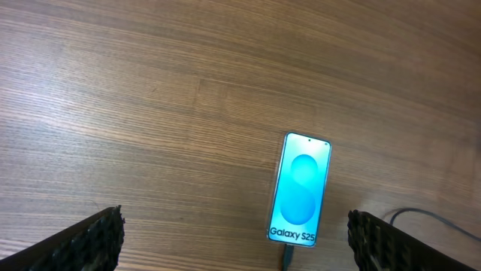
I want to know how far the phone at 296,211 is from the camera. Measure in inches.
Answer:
About 12.9 inches from the camera.
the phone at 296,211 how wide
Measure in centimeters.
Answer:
6.9 centimeters wide.
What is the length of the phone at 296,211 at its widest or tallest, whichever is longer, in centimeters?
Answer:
Approximately 14.5 centimeters.
